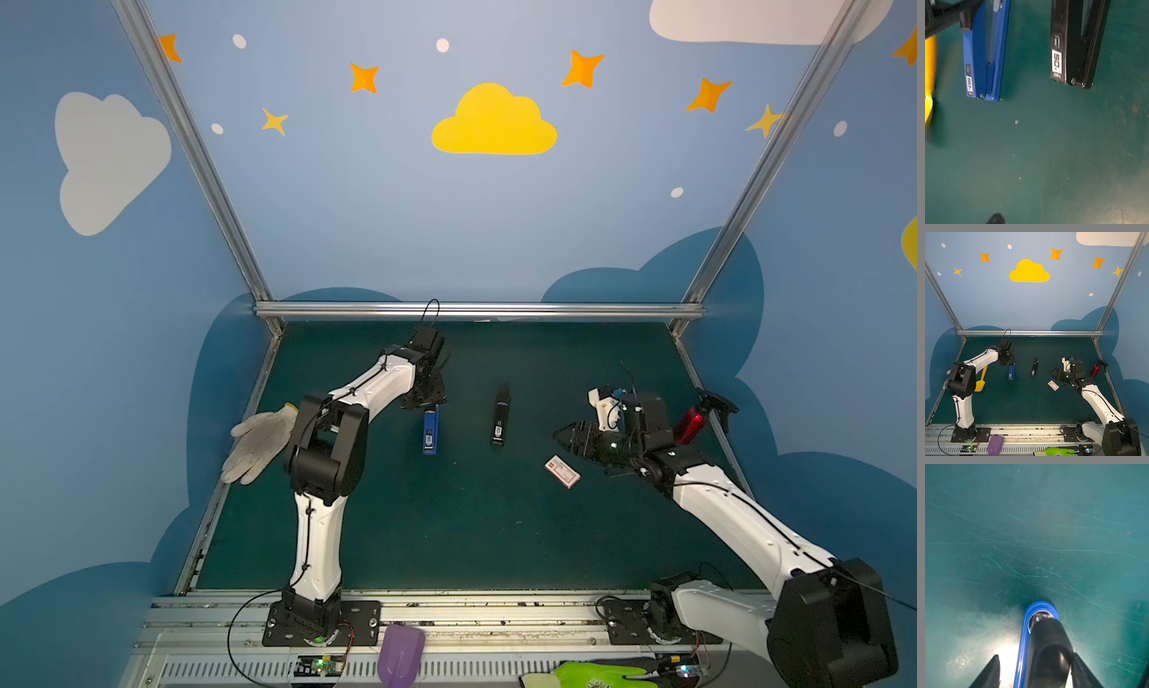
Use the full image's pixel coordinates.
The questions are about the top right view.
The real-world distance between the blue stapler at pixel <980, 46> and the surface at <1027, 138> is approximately 135 millimetres.
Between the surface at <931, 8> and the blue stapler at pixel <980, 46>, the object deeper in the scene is the blue stapler at pixel <980, 46>.
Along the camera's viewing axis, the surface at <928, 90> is 528 millimetres out.
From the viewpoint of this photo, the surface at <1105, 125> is 244 millimetres away.
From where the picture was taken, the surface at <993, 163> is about 379 millimetres away.
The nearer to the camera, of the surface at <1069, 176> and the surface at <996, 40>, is the surface at <1069, 176>.
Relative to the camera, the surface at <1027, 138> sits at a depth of 328 millimetres.
